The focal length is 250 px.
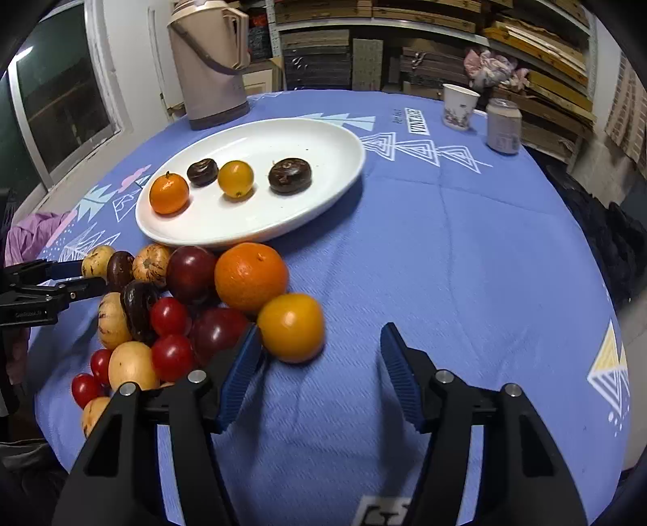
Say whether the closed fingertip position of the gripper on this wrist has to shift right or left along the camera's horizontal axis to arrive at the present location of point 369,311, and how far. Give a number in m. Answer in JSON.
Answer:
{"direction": "right", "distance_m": 0.032}

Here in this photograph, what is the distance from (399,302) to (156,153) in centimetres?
54.8

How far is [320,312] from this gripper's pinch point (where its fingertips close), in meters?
0.01

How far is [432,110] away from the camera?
17.64 inches

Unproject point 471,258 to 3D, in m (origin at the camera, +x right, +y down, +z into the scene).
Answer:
(0.125, -0.006, 0.178)

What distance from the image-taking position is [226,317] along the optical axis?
4.97 inches

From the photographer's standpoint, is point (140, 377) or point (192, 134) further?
point (192, 134)

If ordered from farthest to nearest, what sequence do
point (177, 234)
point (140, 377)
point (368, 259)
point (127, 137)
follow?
point (127, 137), point (177, 234), point (368, 259), point (140, 377)

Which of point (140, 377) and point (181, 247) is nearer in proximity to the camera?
point (140, 377)

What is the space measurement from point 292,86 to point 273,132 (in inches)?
49.24

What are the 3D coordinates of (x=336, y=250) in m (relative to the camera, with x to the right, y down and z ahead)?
(0.013, -0.012, 0.193)

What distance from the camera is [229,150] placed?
0.31 metres

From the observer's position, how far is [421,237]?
7.73 inches

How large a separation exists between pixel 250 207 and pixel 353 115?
1.063ft

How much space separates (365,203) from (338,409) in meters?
0.18

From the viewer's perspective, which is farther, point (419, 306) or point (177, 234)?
point (177, 234)

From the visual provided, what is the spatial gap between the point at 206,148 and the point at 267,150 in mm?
93

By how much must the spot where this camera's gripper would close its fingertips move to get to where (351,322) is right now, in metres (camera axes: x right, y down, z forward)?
(0.019, -0.001, 0.025)

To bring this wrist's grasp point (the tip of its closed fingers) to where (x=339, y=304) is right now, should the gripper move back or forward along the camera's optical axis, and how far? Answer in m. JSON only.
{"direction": "forward", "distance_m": 0.034}

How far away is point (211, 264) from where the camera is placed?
0.501ft

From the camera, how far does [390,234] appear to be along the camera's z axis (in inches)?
7.90

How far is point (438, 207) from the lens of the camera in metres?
0.22

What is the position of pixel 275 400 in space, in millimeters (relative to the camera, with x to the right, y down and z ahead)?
(-25, 76, 125)

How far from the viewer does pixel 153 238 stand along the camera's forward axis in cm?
17.0

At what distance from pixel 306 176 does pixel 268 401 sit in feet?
0.64

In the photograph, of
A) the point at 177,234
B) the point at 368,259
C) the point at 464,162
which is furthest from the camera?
the point at 464,162

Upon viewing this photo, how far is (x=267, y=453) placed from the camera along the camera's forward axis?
104 mm
